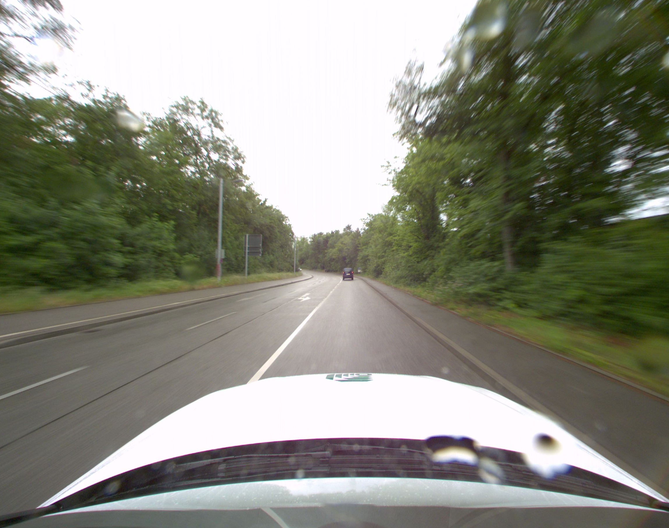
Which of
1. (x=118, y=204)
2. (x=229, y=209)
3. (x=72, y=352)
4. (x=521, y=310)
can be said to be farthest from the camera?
(x=229, y=209)

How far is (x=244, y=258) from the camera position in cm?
3340

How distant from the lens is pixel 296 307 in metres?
11.3

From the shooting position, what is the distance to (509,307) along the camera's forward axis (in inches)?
305

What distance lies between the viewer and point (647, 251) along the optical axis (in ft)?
16.3

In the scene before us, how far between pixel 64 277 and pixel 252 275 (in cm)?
2120

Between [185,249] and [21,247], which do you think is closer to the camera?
[21,247]

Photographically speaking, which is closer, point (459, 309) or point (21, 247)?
point (459, 309)

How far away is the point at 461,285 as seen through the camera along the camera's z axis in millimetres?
10574

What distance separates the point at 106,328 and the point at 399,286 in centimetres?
1611

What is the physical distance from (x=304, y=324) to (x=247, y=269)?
24.0 m

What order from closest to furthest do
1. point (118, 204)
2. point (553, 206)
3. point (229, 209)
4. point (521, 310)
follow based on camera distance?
point (521, 310)
point (553, 206)
point (118, 204)
point (229, 209)

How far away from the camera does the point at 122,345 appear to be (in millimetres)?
5931

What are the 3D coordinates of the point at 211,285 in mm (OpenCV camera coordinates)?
(-9087, 1573, 21391)

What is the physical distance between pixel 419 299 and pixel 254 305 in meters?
7.24

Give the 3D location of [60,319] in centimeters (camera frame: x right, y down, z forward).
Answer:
(-787, 158, 842)

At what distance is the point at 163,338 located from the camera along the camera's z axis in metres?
6.56

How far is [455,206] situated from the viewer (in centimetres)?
1385

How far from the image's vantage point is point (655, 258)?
213 inches

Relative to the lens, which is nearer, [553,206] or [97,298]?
[553,206]

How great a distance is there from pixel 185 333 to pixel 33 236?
359 inches

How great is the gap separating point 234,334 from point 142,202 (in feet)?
64.0

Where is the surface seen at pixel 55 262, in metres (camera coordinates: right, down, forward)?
(-10.81, -0.04, 11.41)
